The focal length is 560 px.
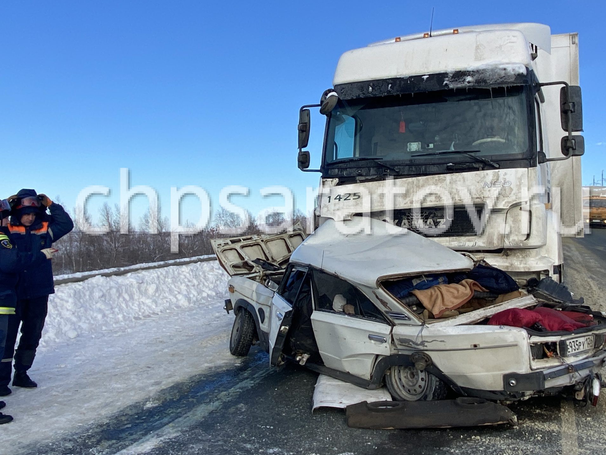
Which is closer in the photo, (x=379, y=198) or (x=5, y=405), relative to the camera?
(x=5, y=405)

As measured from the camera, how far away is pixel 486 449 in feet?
12.6

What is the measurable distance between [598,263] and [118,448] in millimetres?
15305

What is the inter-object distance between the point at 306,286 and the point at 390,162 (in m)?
1.76

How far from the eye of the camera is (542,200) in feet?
19.1

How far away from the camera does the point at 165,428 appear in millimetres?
4576

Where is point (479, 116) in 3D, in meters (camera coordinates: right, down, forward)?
(1.96, -1.23, 6.06)

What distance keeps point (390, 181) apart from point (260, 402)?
2685 mm

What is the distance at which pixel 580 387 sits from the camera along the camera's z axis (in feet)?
14.1

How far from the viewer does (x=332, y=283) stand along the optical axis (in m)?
5.14

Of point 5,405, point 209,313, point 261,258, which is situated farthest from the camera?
point 209,313

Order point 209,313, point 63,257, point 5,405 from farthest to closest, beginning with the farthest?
point 63,257 → point 209,313 → point 5,405

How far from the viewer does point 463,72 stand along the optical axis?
20.3 feet

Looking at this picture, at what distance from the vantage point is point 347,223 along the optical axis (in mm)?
6199

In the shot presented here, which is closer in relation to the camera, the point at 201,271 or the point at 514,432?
the point at 514,432

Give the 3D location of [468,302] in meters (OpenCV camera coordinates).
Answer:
(1.44, 0.66, 4.81)

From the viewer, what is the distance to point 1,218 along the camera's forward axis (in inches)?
214

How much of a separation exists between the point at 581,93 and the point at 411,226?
2416 mm

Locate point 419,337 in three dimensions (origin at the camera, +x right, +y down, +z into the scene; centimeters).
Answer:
(90, 84, 428)

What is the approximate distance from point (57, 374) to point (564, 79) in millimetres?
8004

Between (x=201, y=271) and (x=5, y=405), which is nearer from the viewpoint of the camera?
(x=5, y=405)

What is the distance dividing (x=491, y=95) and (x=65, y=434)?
5243 millimetres

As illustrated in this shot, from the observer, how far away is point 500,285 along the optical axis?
16.4ft
